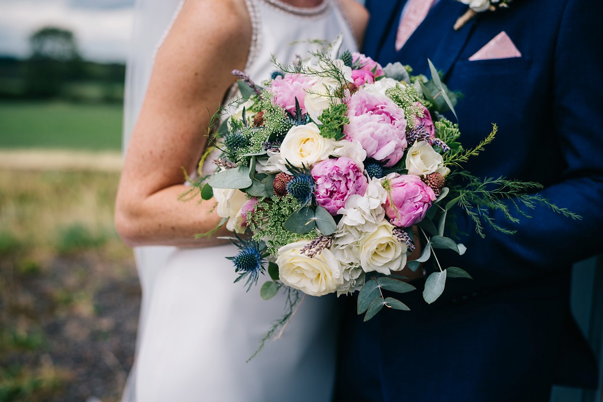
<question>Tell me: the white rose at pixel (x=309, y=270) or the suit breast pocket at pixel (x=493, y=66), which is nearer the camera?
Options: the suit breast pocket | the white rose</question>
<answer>the white rose</answer>
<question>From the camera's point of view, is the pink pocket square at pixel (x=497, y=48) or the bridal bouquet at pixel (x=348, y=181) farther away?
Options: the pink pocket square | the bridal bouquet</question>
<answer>the pink pocket square</answer>
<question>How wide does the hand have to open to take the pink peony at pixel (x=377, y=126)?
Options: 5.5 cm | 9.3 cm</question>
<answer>9.3 cm</answer>
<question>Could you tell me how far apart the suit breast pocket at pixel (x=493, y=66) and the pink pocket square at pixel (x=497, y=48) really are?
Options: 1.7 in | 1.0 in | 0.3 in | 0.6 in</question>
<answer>1.0 in</answer>
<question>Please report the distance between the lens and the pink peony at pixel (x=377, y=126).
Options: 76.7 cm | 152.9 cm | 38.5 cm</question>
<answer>76.7 cm</answer>
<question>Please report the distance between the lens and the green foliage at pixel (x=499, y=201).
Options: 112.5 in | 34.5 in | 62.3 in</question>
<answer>34.5 in</answer>
